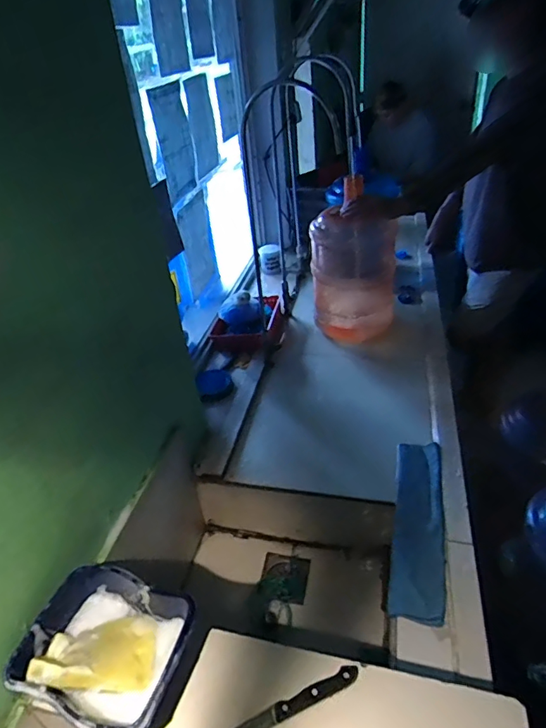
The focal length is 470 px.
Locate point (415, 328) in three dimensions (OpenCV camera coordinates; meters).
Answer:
(0.449, -0.114, 1.485)

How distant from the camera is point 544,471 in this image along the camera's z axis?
1.020m

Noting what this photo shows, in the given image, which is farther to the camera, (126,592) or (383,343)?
(383,343)

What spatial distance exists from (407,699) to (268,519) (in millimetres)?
584

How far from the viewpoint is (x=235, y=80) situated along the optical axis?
173.1cm

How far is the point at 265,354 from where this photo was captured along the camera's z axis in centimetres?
145.6

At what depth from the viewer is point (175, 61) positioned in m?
1.218

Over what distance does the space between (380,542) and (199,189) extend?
1088mm

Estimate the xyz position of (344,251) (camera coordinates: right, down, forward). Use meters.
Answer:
(0.219, -0.348, 1.428)

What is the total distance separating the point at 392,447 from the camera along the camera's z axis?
1.161 meters

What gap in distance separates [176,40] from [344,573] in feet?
4.759

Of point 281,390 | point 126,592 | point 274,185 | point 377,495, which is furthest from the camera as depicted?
point 274,185

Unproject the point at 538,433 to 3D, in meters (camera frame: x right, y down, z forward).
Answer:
(0.554, 0.143, 1.002)

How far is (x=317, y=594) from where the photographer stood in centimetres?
115.0

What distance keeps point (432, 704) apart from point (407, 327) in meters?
1.066

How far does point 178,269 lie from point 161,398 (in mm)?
485

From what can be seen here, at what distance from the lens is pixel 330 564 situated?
45.39 inches

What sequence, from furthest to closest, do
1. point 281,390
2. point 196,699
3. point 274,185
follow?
point 274,185 → point 281,390 → point 196,699

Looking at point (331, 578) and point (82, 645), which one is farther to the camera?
point (331, 578)

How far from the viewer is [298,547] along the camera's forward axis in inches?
45.66

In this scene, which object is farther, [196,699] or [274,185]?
[274,185]

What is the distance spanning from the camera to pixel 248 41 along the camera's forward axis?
5.776 feet

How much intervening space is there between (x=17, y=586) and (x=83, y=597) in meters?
0.098
